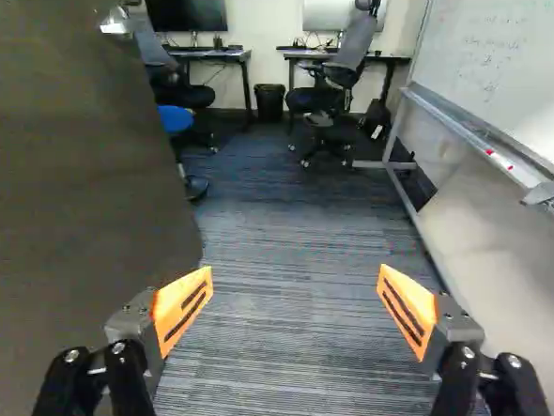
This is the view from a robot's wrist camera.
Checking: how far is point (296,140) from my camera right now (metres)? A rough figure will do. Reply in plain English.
Point (296,140) has a depth from the camera of 2.5 metres.

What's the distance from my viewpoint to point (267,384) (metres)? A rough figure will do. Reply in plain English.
The estimated depth of point (267,384) from the camera is 0.8 metres.

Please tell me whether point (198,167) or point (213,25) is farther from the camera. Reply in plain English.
Of point (198,167) and point (213,25), the camera is farther from point (213,25).

